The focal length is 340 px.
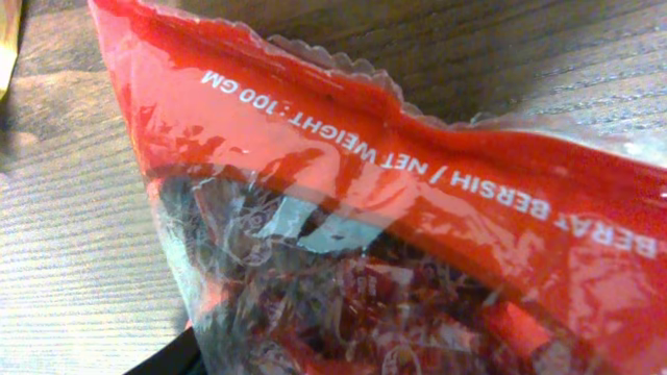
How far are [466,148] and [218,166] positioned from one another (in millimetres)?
49

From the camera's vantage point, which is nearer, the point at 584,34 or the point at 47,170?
the point at 584,34

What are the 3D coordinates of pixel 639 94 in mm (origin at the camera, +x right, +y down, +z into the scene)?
(62, -19, 69)

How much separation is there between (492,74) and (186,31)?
0.223ft

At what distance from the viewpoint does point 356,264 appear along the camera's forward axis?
0.200 feet

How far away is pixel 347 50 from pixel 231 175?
1.50 inches

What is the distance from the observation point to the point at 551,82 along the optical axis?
0.233 ft

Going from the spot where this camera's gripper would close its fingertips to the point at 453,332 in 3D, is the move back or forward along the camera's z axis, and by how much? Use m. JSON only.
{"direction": "back", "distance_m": 0.038}

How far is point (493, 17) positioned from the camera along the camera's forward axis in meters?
0.07

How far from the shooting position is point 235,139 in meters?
0.07

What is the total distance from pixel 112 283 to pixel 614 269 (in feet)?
0.52

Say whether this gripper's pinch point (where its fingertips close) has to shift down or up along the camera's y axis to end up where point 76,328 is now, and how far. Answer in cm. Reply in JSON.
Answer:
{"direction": "down", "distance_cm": 3.0}

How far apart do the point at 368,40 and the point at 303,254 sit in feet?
0.16

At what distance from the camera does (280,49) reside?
0.08 m

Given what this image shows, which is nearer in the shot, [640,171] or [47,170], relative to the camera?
[640,171]

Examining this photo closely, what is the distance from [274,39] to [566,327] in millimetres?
80

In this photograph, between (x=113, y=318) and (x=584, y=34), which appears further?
(x=113, y=318)

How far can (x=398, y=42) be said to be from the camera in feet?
0.24

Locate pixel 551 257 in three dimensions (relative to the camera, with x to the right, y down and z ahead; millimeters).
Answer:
(36, 12, 56)

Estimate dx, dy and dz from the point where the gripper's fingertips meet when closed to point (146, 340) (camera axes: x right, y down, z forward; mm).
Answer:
(-81, 32, 50)

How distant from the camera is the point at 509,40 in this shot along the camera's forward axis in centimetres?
6.9

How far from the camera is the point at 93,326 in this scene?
14.9 cm

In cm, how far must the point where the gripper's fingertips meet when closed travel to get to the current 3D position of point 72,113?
9.6

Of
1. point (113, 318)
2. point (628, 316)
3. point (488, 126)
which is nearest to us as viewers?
point (628, 316)

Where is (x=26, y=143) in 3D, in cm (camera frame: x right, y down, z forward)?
(-10.1, -1.5, 10.9)

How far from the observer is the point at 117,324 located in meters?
0.14

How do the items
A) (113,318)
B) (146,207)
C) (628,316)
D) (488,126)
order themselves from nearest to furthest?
(628,316) < (488,126) < (146,207) < (113,318)
